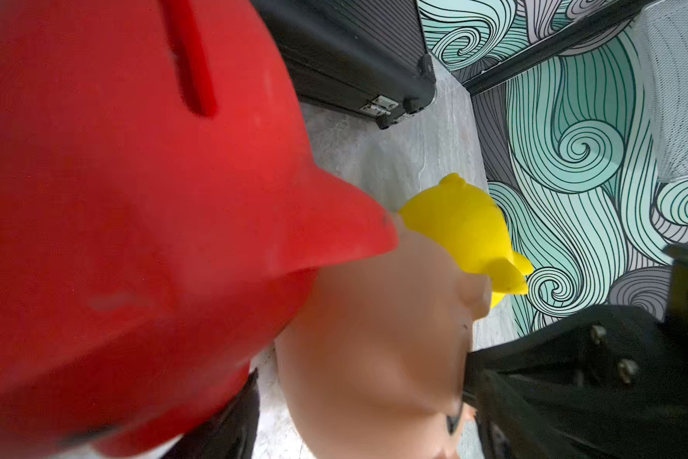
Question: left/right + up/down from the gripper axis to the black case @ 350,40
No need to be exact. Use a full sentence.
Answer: The sideways and vertical offset from the gripper's axis to the black case @ 350,40 is 1 cm left and 11 cm up.

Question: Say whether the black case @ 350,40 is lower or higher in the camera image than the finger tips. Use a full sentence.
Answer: The black case @ 350,40 is higher in the camera image.

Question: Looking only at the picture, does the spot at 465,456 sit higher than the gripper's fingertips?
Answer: No.

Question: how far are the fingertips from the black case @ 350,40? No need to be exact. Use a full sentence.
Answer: The gap from the gripper tips to the black case @ 350,40 is around 17 cm.

